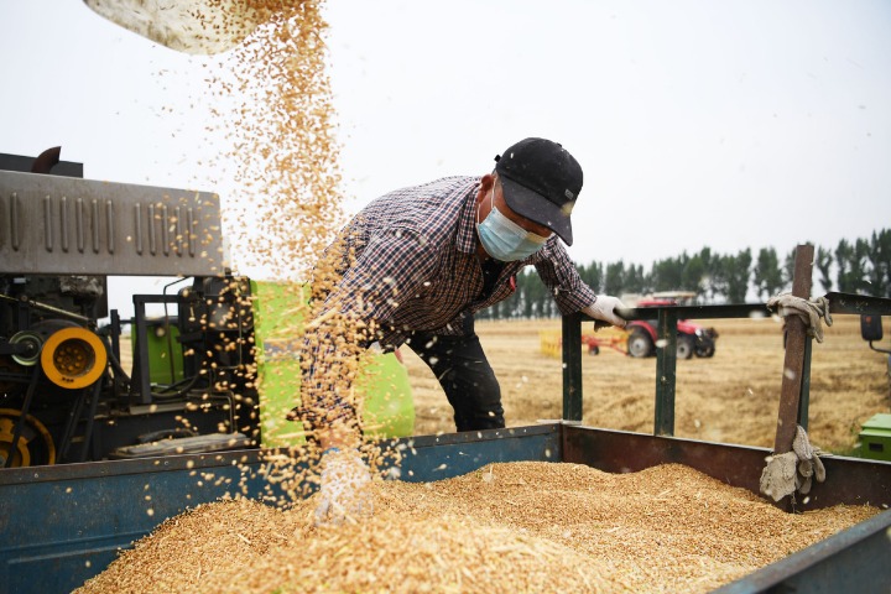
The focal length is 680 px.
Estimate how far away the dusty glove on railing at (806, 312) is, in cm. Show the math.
Edge pixels: (767, 307), (829, 307)
Physical span ≈ 20.9 cm
Apparent span = 829 − 767 = 62 px
Depth = focal length × physical span / apparent span = 680 × 20.9 / 62 = 229.2 cm
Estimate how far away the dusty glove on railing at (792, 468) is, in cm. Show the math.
Edge pixels: (816, 447), (768, 497)
Physical span ≈ 22.9 cm
Apparent span = √((816 − 768)² + (497 − 447)²) = 69 px
Depth = focal length × physical span / apparent span = 680 × 22.9 / 69 = 225.7 cm
